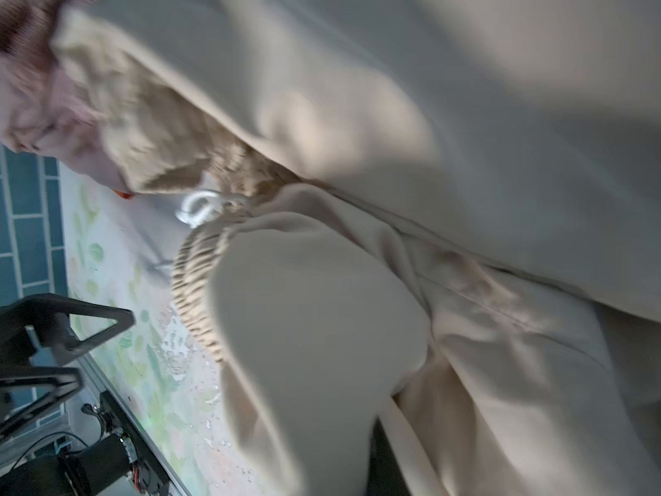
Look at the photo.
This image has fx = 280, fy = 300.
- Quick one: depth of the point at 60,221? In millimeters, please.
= 526
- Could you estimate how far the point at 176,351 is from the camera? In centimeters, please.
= 33.9
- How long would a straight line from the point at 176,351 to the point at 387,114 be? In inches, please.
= 13.8
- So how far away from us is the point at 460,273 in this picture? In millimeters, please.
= 122
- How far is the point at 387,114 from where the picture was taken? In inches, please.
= 4.3
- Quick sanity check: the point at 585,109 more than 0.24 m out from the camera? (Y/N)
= N
